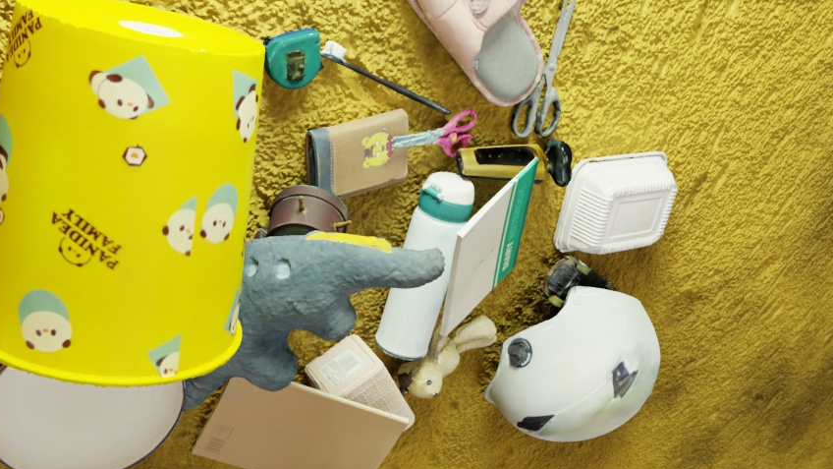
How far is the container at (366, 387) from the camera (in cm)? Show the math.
Edge pixels: (343, 339), (405, 429)
Real span across the view ≈ 13.2 cm
Span in pixels = √((405 − 343)² + (429 − 339)²) = 109 px
Focal length ≈ 900 px
Distance from the camera = focal length × real span ÷ span in pixels = 900 × 13.2 ÷ 109 = 109.0 cm
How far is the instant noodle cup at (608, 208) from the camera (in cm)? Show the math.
Edge pixels: (562, 203), (673, 202)
Real span across the view ≈ 15.0 cm
Span in pixels = √((673 − 562)² + (203 − 202)²) = 111 px
Distance from the camera = focal length × real span ÷ span in pixels = 900 × 15.0 ÷ 111 = 121.6 cm
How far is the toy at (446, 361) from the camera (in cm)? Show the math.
Edge pixels: (402, 391), (494, 323)
Real span across the view ≈ 14.8 cm
Span in pixels = √((494 − 402)² + (391 − 323)²) = 114 px
Distance from the camera = focal length × real span ÷ span in pixels = 900 × 14.8 ÷ 114 = 116.8 cm
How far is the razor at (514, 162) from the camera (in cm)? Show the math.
Edge pixels: (456, 155), (571, 166)
Real span across the view ≈ 13.6 cm
Span in pixels = √((571 − 456)² + (166 − 155)²) = 116 px
Distance from the camera = focal length × real span ÷ span in pixels = 900 × 13.6 ÷ 116 = 105.5 cm
